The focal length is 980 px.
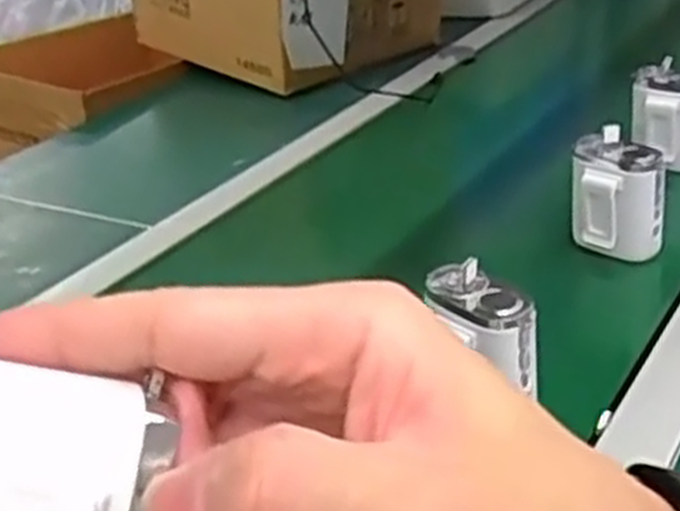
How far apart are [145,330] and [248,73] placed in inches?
40.74

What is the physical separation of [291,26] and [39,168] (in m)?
0.326

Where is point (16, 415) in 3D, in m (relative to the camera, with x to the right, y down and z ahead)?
(-0.063, 0.031, 0.193)

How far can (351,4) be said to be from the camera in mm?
1193

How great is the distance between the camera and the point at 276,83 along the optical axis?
1.178 metres

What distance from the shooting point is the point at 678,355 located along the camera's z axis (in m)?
0.615

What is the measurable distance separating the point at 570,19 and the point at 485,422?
1240 millimetres

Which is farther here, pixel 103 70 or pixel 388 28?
pixel 103 70

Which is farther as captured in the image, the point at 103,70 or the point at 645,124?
the point at 103,70

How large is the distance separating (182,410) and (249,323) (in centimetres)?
2.4

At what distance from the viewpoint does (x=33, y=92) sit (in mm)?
1221

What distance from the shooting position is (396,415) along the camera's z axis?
193 mm

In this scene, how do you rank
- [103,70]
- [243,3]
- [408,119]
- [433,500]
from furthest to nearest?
1. [103,70]
2. [243,3]
3. [408,119]
4. [433,500]

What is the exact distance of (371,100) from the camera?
3.426ft

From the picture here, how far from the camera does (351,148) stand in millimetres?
1058

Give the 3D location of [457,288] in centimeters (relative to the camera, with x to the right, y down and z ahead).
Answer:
(6.8, 1.9, 57.2)

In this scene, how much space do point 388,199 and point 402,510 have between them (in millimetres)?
916

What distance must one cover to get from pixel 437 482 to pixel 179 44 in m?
1.192

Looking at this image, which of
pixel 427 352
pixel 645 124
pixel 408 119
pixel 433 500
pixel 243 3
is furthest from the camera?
pixel 243 3

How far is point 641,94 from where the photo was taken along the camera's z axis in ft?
2.827

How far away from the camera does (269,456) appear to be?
171 millimetres

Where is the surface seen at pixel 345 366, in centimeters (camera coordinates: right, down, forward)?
(0.1, 2.2, 19.9)

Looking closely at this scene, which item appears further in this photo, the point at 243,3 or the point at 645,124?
the point at 243,3
